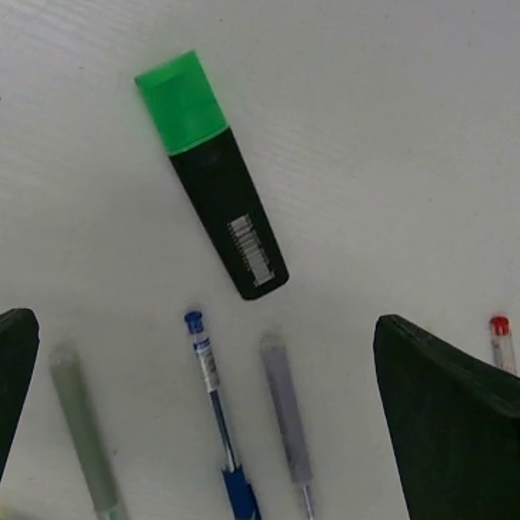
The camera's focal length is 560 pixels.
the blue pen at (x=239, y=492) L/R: right
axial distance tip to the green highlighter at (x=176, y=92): 9.9 centimetres
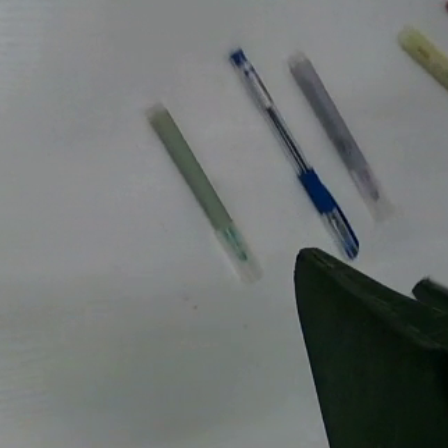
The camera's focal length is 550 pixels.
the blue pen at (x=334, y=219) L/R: right
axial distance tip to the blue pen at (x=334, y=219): 11.8 centimetres
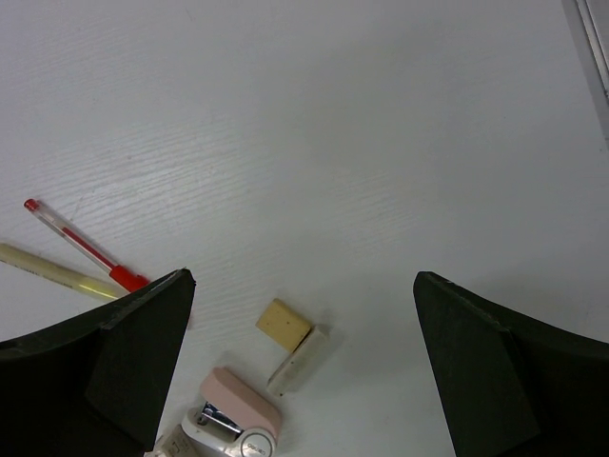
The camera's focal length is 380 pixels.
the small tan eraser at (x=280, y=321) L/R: left
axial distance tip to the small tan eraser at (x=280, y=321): 3.6 centimetres
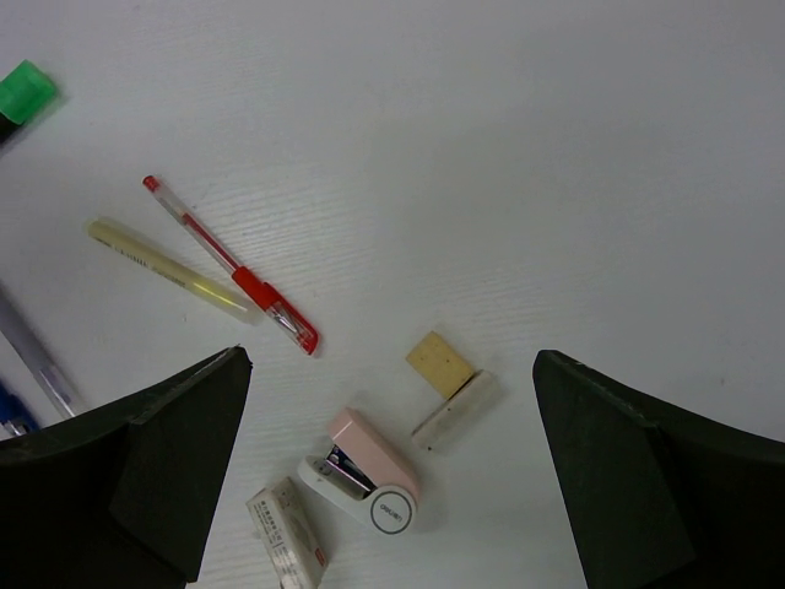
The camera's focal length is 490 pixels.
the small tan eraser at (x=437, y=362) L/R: right
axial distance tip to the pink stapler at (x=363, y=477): 0.9 centimetres
